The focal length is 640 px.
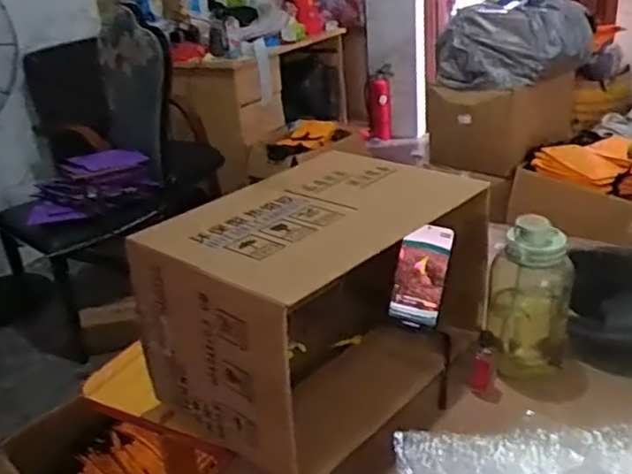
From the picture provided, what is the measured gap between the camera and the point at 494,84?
8.089 feet

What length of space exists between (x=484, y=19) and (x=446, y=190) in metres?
1.809

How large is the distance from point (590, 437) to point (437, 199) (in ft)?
1.397

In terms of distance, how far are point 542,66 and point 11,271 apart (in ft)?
6.646

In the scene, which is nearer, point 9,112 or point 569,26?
point 9,112

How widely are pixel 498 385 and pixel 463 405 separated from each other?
5.6cm

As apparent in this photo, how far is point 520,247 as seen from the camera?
804 mm

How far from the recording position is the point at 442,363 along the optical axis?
89.7 centimetres

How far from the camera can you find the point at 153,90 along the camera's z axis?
7.225ft

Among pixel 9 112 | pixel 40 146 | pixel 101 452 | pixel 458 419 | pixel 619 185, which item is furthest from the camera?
pixel 40 146

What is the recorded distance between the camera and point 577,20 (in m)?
2.497

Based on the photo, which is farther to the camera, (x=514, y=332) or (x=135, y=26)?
(x=135, y=26)

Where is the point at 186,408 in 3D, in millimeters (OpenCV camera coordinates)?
(-166, 219, 815)

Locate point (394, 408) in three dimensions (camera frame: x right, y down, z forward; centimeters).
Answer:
(10.2, 22.3, 83.1)

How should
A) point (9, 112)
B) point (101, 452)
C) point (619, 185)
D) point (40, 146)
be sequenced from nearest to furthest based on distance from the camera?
point (101, 452)
point (9, 112)
point (619, 185)
point (40, 146)

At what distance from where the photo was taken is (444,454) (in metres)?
0.706

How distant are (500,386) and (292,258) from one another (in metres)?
0.340

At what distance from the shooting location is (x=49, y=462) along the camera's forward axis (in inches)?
55.79

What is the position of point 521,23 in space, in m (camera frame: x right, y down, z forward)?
(0.803, -0.836, 2.499)

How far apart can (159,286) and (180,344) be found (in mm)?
83

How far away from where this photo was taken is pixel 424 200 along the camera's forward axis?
99.5cm

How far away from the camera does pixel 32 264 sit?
2.161 metres

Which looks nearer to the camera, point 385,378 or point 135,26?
point 385,378
